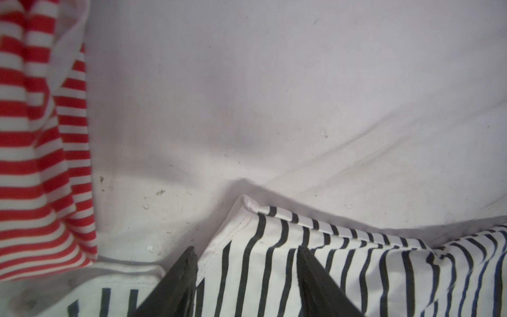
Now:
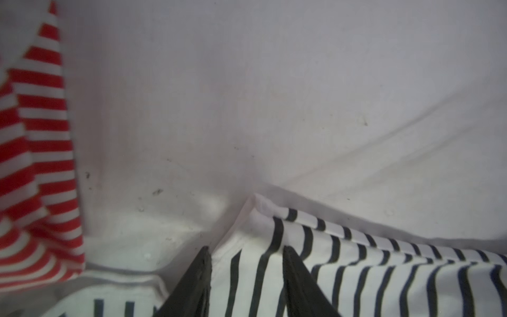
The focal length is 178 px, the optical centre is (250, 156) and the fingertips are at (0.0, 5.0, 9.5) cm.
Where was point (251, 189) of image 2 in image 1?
[238, 189]
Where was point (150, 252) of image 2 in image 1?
[152, 244]
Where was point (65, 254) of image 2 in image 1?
[83, 245]
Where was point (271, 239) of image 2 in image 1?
[255, 230]
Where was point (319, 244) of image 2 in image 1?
[293, 233]
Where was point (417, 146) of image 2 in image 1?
[366, 153]
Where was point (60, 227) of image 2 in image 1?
[79, 222]
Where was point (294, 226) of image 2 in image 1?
[274, 220]
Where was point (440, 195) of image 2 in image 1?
[387, 192]
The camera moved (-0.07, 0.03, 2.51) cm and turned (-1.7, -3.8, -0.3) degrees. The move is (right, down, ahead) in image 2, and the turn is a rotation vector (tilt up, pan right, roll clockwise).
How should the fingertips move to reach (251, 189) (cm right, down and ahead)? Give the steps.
Match in image 1: (238, 189)
Lens distortion: small
Without the rotation = (238, 189) rotated by (1.7, 3.8, 0.3) degrees = (250, 183)
Parallax in y = 183 - 189 = -6 px, too small to triangulate
Estimated depth: about 10.3 cm
Right of the camera = (x - centre x) * depth / focal length = (251 - 250) * 10.3 / 178 = 0.1 cm
Down from the camera = (y - centre y) * depth / focal length = (189 - 156) * 10.3 / 178 = 1.9 cm
From the fingertips = (right, down, depth) - fingertips = (0.1, 1.9, 10.3) - (0.0, 5.0, 9.5) = (0.1, -3.1, 0.8) cm
If I closed now, would that point be between the fingertips? no
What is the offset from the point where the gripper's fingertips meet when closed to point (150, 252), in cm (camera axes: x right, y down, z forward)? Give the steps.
Match in image 1: (152, 244)
Lens distortion: small
Without the rotation = (152, 244) rotated by (1.7, 3.8, 0.3) degrees = (168, 234)
Parallax in x = 168 - 150 = 18 px
Pixels from centre = 168 - 250 = -82 px
Depth = (focal length * move right - pixels from centre * move ahead) / parallax = (178 * (-0.07) - (-82) * 2.51) / 18 = (-12.46 - (-205.82)) / 18 = 193.36 / 18 = 10.7 cm
Right of the camera: about -6.0 cm
Down from the camera: about 5.4 cm
From the fingertips = (right, down, depth) - fingertips = (-6.0, 5.4, 10.7) - (0.0, 5.0, 9.5) = (-6.0, 0.4, 1.2) cm
If I closed now, would that point be between the fingertips? no
